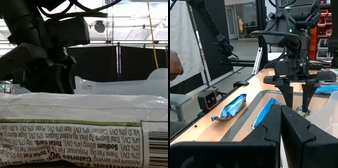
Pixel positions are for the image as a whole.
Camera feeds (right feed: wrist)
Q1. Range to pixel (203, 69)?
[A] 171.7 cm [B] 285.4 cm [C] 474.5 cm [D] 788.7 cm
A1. B

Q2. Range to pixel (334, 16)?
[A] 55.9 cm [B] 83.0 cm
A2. A

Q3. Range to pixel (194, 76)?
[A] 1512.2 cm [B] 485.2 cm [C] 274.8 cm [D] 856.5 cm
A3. C

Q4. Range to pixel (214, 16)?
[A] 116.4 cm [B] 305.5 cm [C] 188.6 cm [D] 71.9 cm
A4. B

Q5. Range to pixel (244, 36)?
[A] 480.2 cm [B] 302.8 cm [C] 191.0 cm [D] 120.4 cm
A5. A

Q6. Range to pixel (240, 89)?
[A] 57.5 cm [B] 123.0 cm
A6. A

